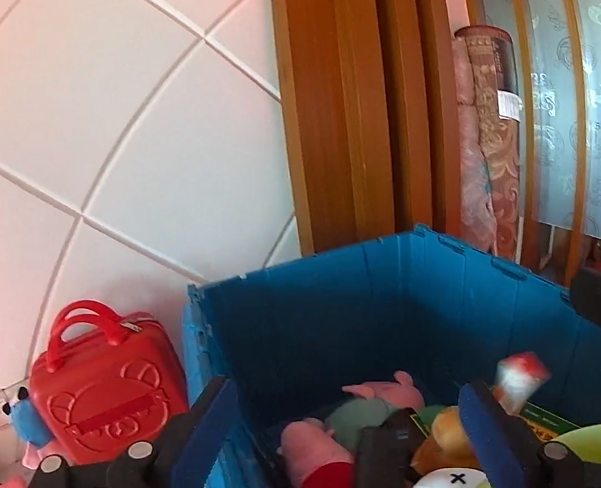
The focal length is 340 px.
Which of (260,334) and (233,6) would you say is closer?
(260,334)

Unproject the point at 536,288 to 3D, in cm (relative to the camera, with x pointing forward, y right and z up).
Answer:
(33.7, 28.1, -4.7)

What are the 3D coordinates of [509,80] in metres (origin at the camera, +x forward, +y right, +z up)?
(0.837, 0.626, 0.545)

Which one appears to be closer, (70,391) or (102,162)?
(70,391)

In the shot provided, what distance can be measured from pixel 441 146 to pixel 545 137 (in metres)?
0.558

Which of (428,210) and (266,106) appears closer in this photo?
(266,106)

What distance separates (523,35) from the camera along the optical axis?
830 millimetres

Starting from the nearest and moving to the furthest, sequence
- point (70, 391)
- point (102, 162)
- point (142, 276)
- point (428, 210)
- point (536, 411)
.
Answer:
point (536, 411)
point (70, 391)
point (102, 162)
point (142, 276)
point (428, 210)

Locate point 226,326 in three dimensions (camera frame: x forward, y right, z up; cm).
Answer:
(49.2, -11.2, -12.0)

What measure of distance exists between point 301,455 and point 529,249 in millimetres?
1221

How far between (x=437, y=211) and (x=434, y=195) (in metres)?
0.043

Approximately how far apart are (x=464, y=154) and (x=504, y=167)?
0.170 m

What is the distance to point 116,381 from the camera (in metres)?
0.460

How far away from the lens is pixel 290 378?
53.7cm

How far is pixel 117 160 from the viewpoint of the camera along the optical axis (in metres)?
0.557

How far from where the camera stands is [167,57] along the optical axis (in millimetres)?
558

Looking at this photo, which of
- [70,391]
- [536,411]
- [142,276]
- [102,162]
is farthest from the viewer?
[142,276]

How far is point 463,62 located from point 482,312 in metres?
0.788

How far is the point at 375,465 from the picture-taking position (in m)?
0.177

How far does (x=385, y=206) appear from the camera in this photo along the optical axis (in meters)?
0.731

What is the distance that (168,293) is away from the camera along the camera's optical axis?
0.658 metres

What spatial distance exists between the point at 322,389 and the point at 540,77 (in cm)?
121.3

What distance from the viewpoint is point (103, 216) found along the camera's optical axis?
0.562m
